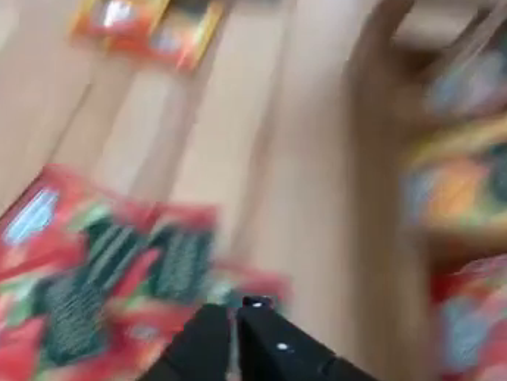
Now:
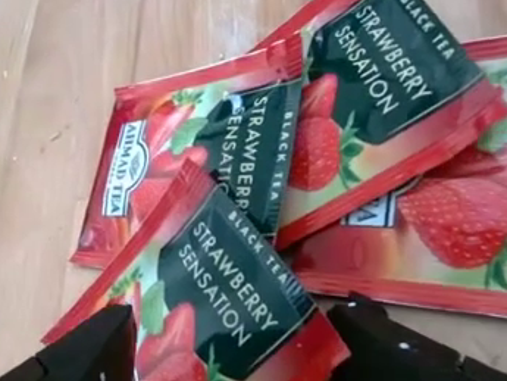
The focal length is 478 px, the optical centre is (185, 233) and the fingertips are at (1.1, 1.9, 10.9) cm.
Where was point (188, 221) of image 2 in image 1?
[59, 273]
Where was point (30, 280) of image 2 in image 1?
out of view
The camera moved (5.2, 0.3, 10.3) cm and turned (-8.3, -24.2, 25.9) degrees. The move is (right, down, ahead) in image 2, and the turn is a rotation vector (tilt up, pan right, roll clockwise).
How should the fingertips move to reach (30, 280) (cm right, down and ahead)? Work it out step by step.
Match in image 1: out of view, so can't triangulate
Depth by eye ~ 15.5 cm
Right of the camera = (x - centre x) * depth / focal length = (30 - 185) * 15.5 / 478 = -5.0 cm
Down from the camera = (y - centre y) * depth / focal length = (280 - 233) * 15.5 / 478 = 1.5 cm
From the fingertips = (right, down, depth) - fingertips = (-5.0, 1.5, 15.5) - (1.1, 1.9, 10.9) = (-6.1, -0.4, 4.6) cm
Is that point where the fingertips would close? no
